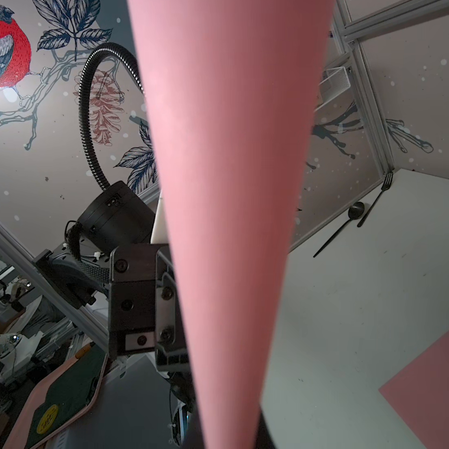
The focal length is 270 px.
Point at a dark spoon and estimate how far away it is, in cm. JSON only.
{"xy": [356, 211], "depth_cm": 78.3}
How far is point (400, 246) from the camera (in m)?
0.640
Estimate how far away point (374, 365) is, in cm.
48.1
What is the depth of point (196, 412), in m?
0.068
